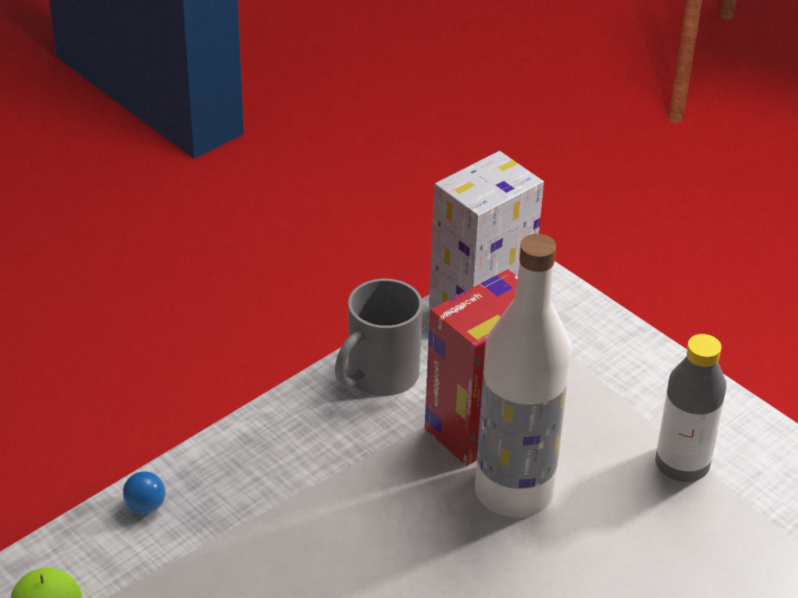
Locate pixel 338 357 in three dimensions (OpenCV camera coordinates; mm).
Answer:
(-59, 57, 1697)

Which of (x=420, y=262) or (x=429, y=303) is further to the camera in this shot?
(x=420, y=262)

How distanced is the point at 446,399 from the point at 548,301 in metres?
0.21

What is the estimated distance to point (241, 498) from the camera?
164.8 centimetres

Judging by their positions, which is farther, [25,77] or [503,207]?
[25,77]

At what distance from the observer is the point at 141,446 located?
252.6 centimetres

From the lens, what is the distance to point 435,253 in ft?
5.92

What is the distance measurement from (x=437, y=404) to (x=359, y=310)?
143 millimetres

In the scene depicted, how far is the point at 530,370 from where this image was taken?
1510 millimetres

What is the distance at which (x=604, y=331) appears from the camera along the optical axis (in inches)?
72.23

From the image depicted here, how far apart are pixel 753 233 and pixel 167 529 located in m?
1.57

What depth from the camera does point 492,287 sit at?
1.64 meters

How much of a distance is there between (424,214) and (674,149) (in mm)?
490

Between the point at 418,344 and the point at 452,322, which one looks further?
the point at 418,344

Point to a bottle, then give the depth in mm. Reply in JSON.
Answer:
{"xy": [692, 412], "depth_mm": 1611}

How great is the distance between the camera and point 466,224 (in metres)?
1.74

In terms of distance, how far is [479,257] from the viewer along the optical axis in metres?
1.75

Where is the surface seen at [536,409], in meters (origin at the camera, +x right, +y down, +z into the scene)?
(0.122, 0.098, 1.540)
